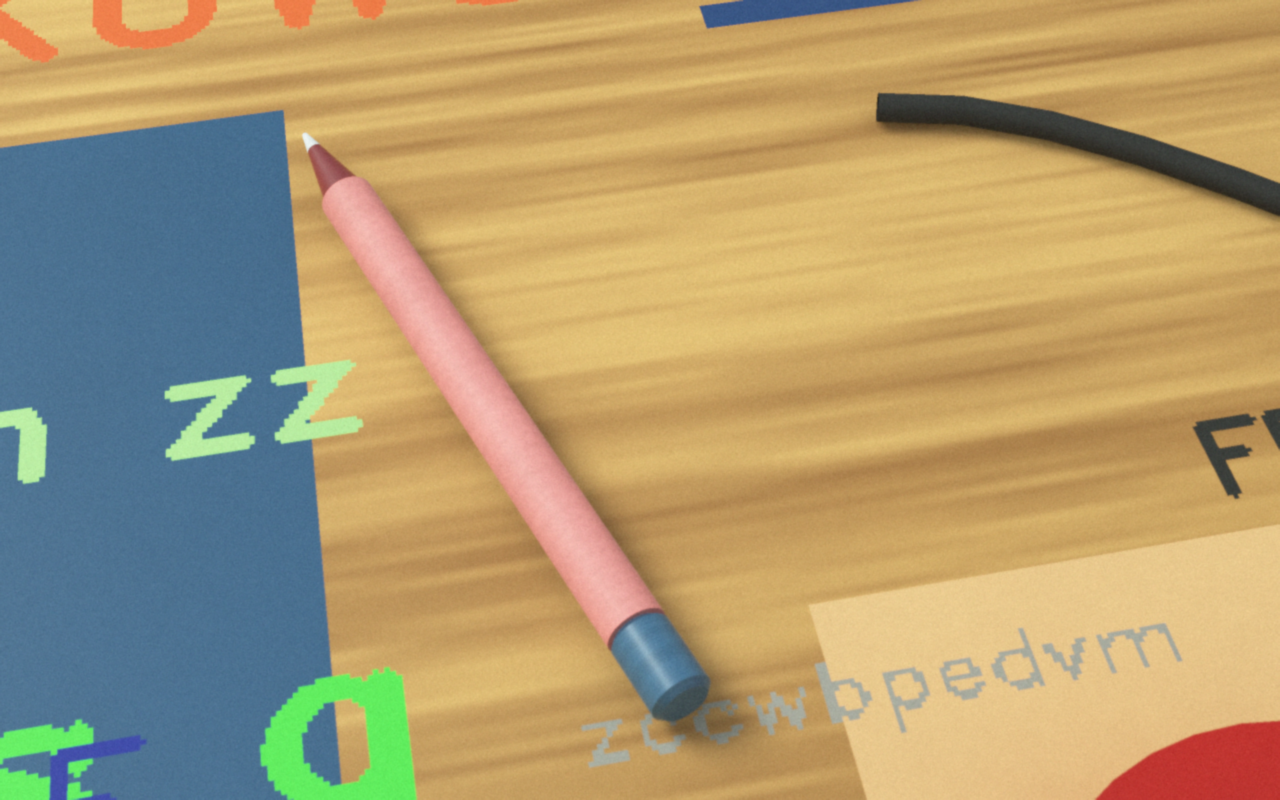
### what is distance of the pen seen at (515,449) to the camera
(Unit: m)
0.239

### What's the depth of pixel (478,343) in this frame (m)?
0.255

### Let me check the distance from pixel (645,593) to the pen seen at (515,449). (Unit: m)
0.030

